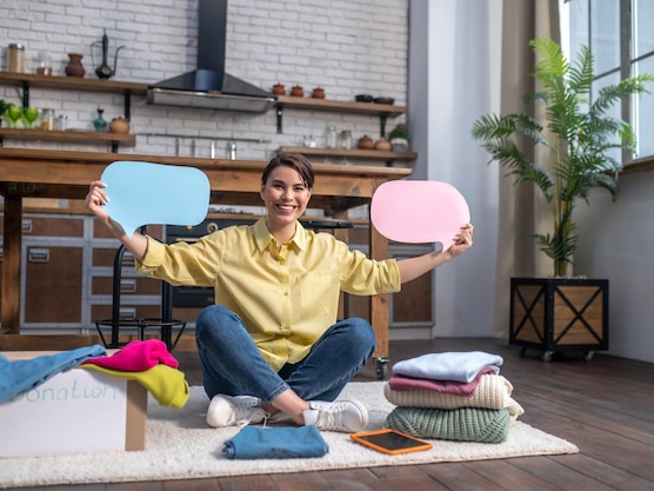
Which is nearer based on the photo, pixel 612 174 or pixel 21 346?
pixel 21 346

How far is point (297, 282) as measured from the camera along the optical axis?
190cm

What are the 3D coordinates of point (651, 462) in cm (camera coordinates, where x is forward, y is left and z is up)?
(158, -73, -49)

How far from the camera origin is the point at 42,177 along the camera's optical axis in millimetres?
2530

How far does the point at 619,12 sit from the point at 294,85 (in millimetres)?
2280

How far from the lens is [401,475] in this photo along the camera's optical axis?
1.44 metres

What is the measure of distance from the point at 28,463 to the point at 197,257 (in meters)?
0.64

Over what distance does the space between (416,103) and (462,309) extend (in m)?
1.59

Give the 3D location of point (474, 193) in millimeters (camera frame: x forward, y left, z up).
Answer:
(5077, -1073, 376)

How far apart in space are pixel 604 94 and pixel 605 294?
3.44 ft

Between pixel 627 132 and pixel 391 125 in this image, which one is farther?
pixel 391 125

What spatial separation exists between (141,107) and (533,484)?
13.8 feet

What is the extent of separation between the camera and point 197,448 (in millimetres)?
1572

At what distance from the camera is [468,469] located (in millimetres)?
1490

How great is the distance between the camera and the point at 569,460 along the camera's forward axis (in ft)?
5.14

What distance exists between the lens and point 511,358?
11.9 feet

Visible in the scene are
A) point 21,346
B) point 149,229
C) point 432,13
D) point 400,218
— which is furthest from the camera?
point 432,13

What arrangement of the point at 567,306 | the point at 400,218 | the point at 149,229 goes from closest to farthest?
the point at 400,218
the point at 567,306
the point at 149,229

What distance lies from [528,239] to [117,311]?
8.89ft

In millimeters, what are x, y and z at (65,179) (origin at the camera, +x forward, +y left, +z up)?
(2541, 947, 238)

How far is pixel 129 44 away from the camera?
16.2 feet

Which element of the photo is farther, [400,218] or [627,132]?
[627,132]

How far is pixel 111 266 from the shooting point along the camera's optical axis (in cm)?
436
